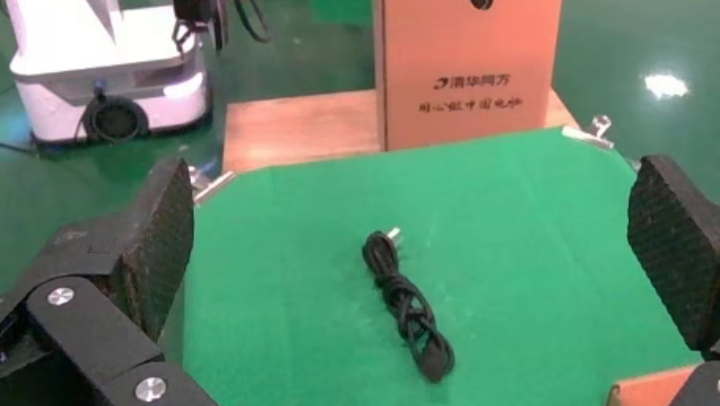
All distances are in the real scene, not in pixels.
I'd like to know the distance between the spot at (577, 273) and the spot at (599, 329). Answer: 7.9 cm
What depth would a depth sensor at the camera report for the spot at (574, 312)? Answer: 72.3 cm
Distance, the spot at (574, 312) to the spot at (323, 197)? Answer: 33.7 cm
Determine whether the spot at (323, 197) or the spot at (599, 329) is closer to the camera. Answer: the spot at (599, 329)
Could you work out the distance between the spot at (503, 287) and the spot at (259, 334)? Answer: 26.3 cm
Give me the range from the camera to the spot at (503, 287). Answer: 75.1 cm
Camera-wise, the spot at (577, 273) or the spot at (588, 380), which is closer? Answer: the spot at (588, 380)
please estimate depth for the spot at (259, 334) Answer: 71.4 cm
